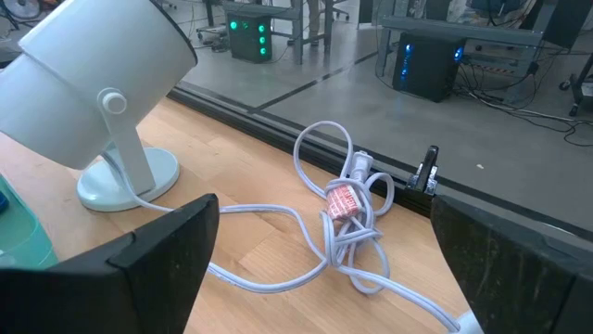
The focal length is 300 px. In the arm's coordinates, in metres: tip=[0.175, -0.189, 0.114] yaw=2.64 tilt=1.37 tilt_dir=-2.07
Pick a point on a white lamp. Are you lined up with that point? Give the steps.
White lamp: at (107, 56)
Where the gripper would land if it went straight down: below the picture
Offset right in the picture ≈ -0.161 m
Offset up in the picture ≈ 0.166 m
Picture right, in the arm's axes = (cos(yaw), sin(yaw)) = (cos(2.64), sin(2.64)) = (-0.877, 0.481)
Picture up, in the arm's axes = (-sin(yaw), cos(yaw)) = (-0.481, -0.877)
Move = offset right · picture right + offset up · picture up = -0.161 · (-0.877, 0.481) + 0.166 · (-0.481, -0.877) = (0.061, -0.223) m
Goal = tip + move = (0.175, -0.189) + (0.061, -0.223) = (0.236, -0.412) m
Length of the move = √(0.061² + (-0.223)²) = 0.231 m
Lined up (within 0.02 m)? 0.231 ≥ 0.02, so no
